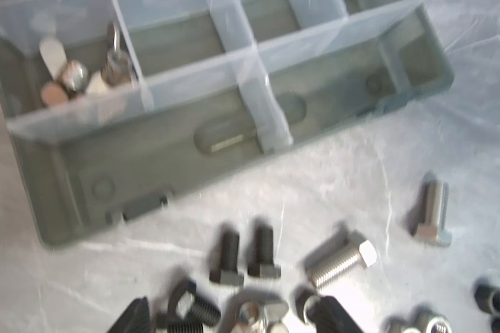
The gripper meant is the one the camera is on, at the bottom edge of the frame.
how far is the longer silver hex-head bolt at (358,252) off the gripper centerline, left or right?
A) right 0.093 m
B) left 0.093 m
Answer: A
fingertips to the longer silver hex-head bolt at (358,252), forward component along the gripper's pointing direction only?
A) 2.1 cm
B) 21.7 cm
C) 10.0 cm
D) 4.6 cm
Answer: C
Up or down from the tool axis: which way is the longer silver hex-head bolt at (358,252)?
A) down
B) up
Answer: A
